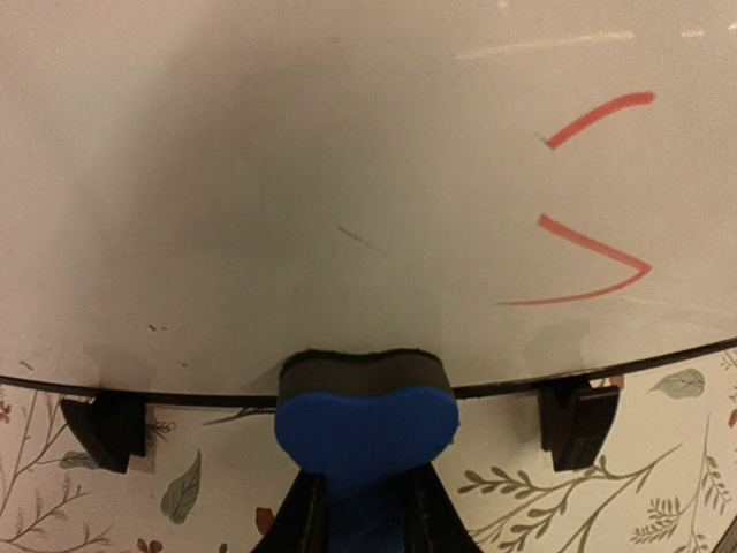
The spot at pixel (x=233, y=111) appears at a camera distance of 6 centimeters.
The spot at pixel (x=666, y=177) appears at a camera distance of 7 centimeters.
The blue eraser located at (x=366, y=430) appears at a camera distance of 7 centimeters.
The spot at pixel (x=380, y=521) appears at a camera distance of 9 centimeters.
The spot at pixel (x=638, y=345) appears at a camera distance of 9 centimeters.
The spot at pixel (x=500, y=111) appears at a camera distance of 6 centimeters.
